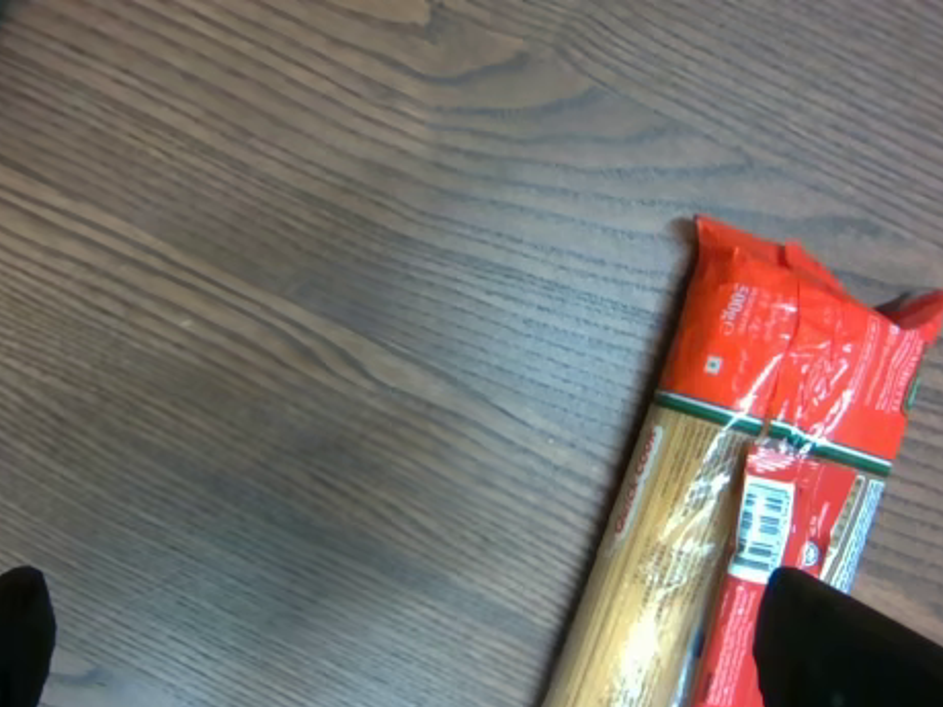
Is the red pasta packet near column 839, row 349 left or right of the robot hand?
Going by the photo, right.

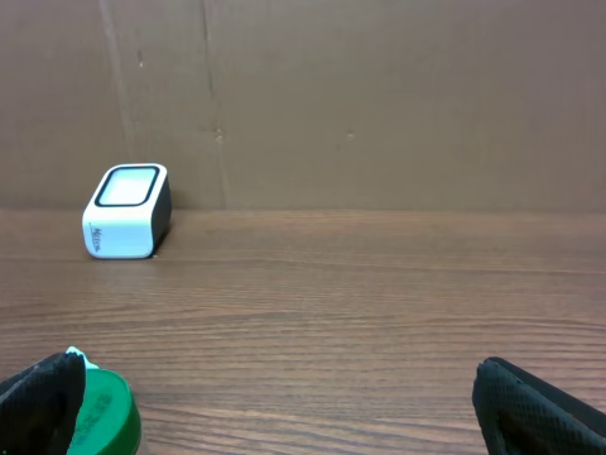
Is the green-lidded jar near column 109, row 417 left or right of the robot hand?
Going by the photo, left.

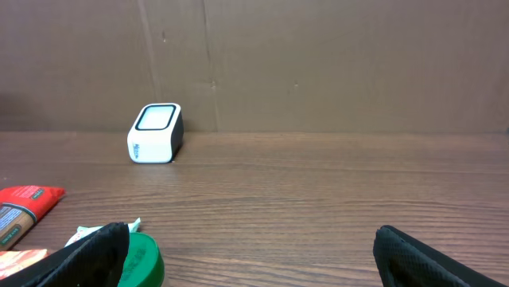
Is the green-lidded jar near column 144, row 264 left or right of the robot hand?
Going by the photo, left.

